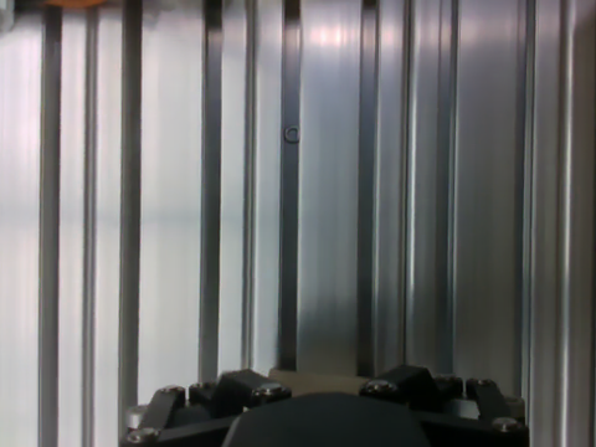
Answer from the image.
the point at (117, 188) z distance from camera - 29.0 centimeters
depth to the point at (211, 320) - 28.9 centimeters
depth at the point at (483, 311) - 28.4 centimeters
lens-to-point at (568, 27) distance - 28.0 centimeters
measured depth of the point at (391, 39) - 28.4 centimeters
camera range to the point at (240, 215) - 28.8 centimeters
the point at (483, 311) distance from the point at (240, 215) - 13.4 centimeters
